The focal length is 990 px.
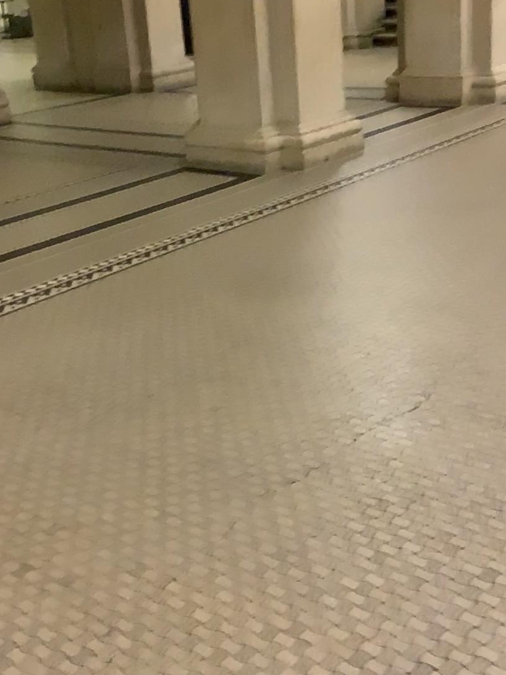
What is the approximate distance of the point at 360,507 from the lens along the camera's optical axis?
2.52 m

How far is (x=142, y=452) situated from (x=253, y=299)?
129cm

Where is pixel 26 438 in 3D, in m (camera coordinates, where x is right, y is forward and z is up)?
(-0.69, 3.04, -0.31)

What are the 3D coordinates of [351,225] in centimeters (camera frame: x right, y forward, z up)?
(50, 495, 57)

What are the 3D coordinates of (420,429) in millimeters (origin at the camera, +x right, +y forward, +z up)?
(489, 2893, -266)

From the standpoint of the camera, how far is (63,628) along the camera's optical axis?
2.16 m

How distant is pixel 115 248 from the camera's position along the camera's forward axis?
4.91 meters

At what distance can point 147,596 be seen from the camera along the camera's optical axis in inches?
88.7

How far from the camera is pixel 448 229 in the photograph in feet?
15.6

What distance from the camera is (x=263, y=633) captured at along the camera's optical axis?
2097 mm

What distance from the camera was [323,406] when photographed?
3.09 m

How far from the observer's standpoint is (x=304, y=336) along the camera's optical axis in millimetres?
3637

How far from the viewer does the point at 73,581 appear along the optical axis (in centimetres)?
232

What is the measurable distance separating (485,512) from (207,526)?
0.69m
